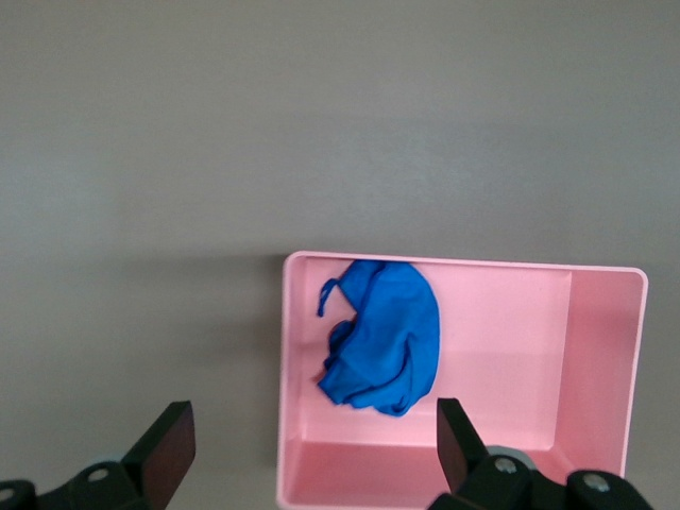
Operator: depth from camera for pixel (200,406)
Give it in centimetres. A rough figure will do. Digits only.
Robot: 48
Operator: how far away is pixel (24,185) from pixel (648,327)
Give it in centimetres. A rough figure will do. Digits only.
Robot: 72
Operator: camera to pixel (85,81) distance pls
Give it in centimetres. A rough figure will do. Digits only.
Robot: 43
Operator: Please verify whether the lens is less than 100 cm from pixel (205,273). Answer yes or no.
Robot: Yes
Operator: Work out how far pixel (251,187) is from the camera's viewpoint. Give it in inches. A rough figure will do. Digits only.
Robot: 18
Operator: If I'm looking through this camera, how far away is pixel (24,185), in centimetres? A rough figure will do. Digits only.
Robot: 45
